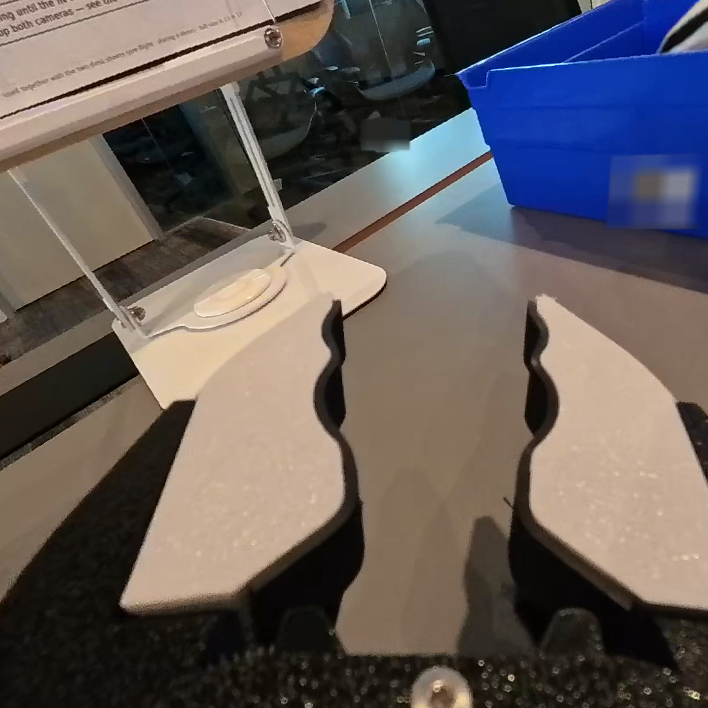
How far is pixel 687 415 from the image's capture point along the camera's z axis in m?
0.08

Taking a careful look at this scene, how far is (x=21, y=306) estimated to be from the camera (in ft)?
11.58

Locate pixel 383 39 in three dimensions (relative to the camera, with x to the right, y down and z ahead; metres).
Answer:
(0.233, -2.063, 3.333)

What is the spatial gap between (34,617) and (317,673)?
0.04m

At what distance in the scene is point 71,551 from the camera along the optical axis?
75 mm

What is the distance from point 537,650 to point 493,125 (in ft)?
1.05

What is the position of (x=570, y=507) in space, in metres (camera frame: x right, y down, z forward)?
(0.031, 0.021, 0.070)

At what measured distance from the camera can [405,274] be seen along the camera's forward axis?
14.39 inches

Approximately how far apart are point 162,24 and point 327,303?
0.30 meters

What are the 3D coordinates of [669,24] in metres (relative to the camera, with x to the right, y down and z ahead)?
(0.262, -0.274, 0.383)

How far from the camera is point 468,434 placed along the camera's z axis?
0.736ft

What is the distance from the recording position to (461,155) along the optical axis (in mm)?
536

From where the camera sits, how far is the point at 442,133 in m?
0.63

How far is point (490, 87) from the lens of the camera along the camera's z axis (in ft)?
1.06

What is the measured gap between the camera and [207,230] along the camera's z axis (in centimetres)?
351.7
